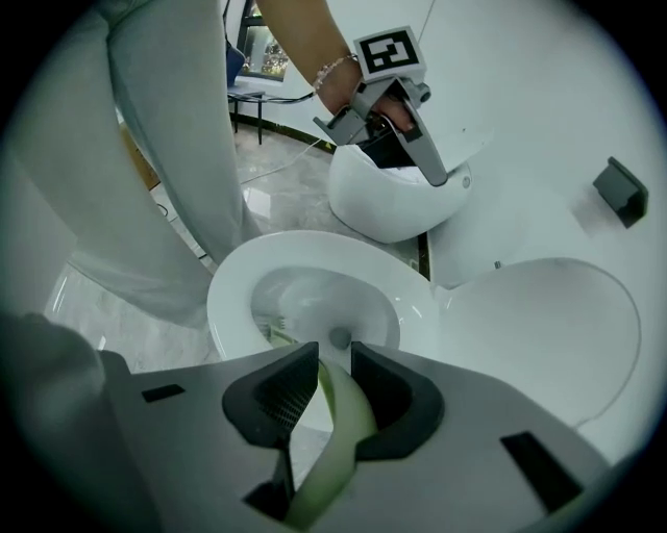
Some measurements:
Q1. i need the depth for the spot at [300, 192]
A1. 930 mm

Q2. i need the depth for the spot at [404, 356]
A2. 80 mm

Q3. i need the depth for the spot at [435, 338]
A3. 299 mm

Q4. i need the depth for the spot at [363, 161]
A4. 561 mm

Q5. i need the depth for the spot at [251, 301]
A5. 246 mm

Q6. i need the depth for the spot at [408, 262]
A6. 861 mm

